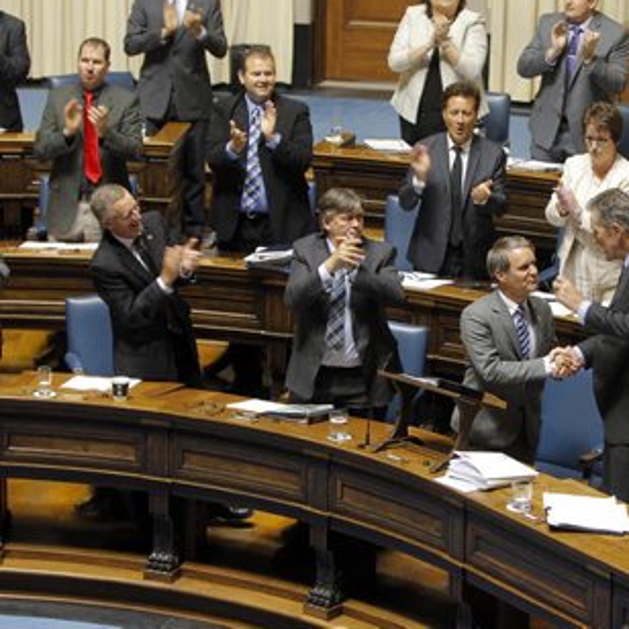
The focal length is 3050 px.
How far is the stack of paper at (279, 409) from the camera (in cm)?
1124.5
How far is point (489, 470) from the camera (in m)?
10.11
